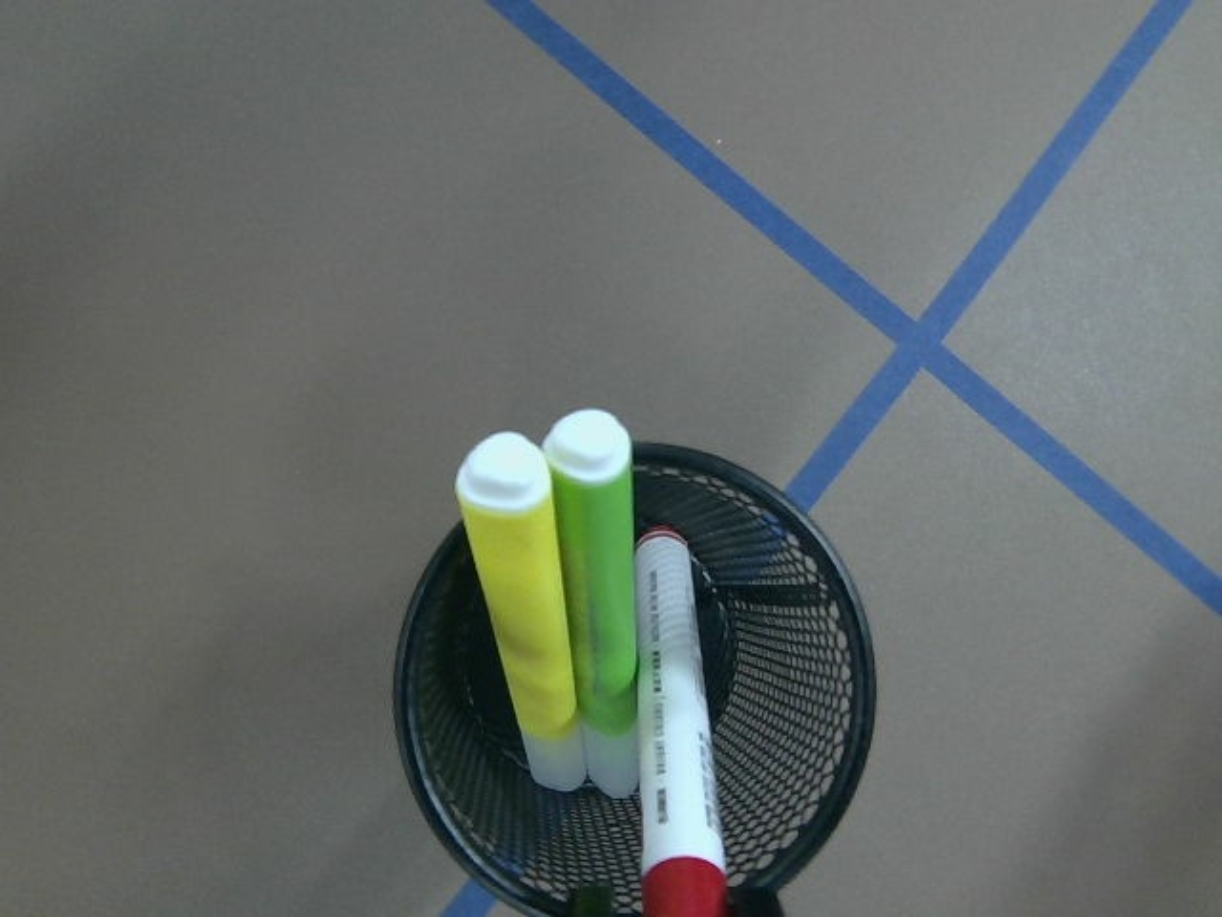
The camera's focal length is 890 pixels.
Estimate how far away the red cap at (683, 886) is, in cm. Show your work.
True size ≈ 1.4 cm
Opposite edges: (642, 886), (726, 886)
Size in pixels = 726 - 642 = 84 px
Depth = focal length · true size / size in pixels = 890 · 1.4 / 84 = 14.8 cm
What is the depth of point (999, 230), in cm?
28.8
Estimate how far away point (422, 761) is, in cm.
15.8
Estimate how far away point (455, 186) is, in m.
0.271
